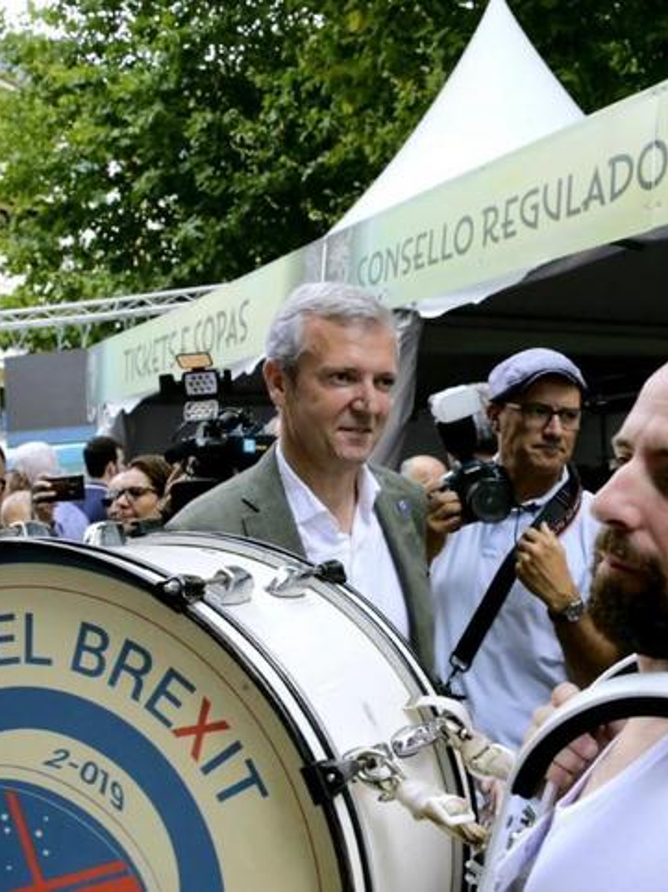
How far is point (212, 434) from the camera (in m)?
3.002
